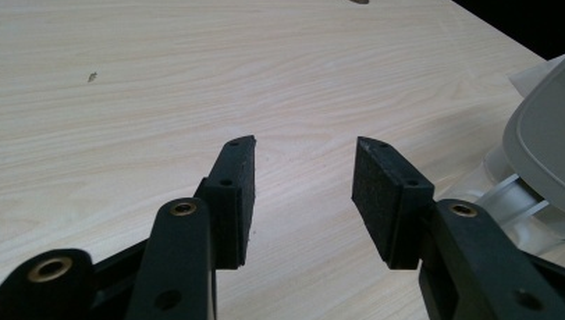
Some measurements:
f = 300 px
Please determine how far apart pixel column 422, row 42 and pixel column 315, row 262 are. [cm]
42.1
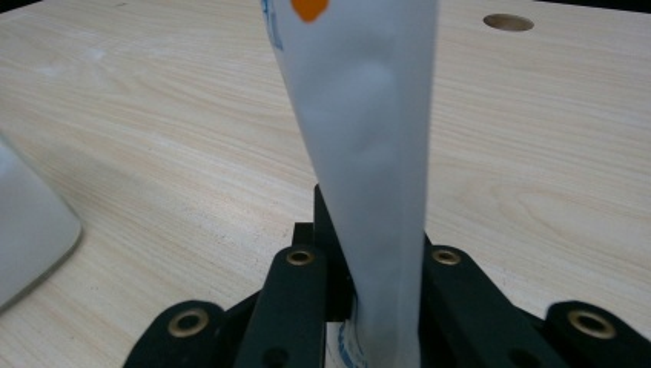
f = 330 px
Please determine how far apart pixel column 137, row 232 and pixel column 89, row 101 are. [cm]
15.2
